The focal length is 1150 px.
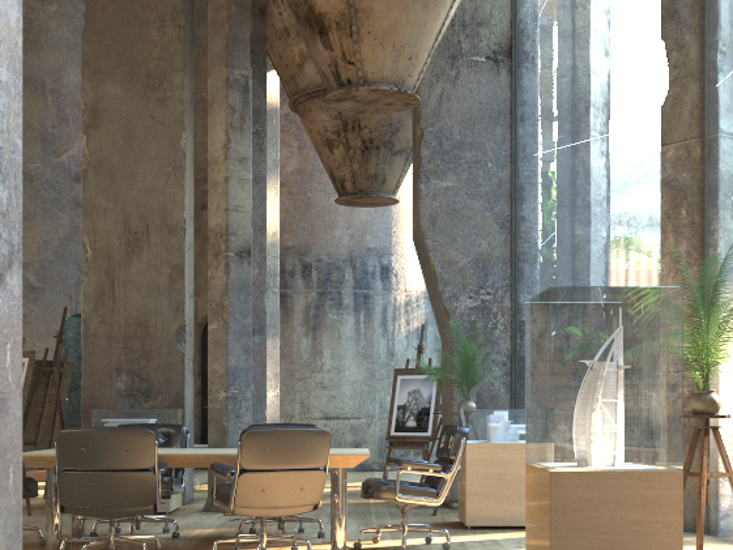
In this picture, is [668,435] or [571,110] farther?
[668,435]

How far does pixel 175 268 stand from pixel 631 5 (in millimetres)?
7633

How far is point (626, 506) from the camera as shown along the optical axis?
5034mm

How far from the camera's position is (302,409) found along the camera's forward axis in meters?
18.4

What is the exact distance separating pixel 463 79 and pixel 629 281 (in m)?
17.0

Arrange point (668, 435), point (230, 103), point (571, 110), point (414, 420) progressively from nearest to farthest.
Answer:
point (230, 103) → point (414, 420) → point (571, 110) → point (668, 435)

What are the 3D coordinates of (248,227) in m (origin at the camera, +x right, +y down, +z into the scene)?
(-1.16, -0.45, 11.47)

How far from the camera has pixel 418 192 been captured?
1177 centimetres

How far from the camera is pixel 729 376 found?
24.4 m

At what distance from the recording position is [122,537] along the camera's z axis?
7.37 meters

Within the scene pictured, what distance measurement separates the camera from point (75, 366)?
1926 cm

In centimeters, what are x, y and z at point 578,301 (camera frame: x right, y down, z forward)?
(1118, 142, 6103)

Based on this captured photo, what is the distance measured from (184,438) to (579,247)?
62.2 feet

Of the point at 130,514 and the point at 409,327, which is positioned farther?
the point at 409,327

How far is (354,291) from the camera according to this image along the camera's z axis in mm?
18716

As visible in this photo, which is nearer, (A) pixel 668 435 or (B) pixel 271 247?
(B) pixel 271 247

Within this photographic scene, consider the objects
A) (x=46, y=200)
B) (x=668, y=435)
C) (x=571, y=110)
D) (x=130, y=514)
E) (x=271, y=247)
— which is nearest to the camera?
(x=130, y=514)

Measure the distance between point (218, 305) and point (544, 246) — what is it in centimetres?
4659

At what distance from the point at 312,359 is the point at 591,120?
12.0 metres

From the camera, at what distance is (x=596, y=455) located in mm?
33597

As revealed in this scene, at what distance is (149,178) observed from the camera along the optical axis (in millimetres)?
12257

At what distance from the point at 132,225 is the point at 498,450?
490 cm

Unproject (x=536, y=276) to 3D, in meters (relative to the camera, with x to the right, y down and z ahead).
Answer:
(3.73, 0.05, 25.42)
